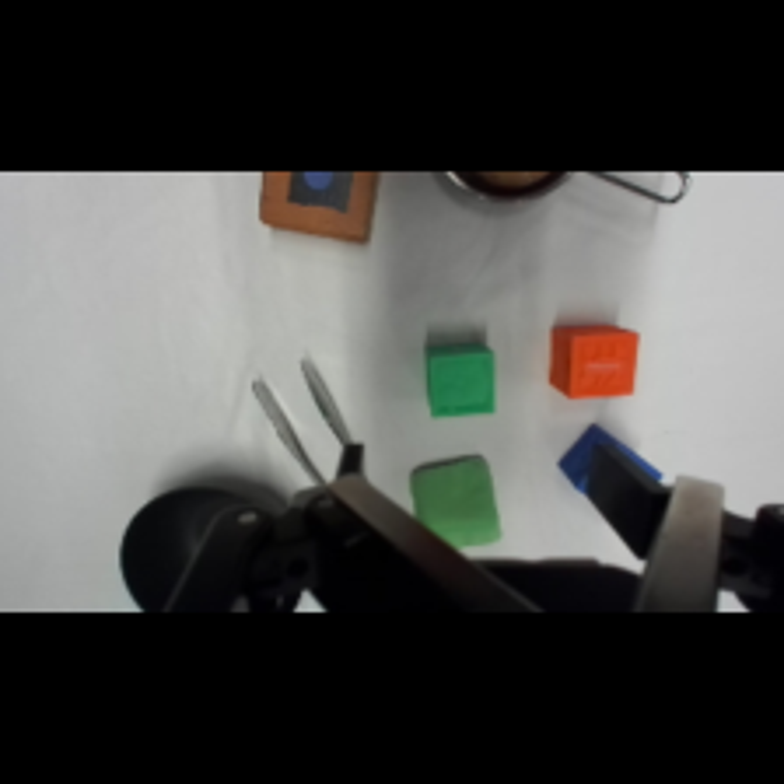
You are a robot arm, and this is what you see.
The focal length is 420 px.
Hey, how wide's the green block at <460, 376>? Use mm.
approx. 55mm
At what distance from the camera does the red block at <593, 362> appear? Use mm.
approx. 363mm
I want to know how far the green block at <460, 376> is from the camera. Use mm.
approx. 371mm
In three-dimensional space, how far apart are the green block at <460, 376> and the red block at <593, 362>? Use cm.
approx. 11.4cm
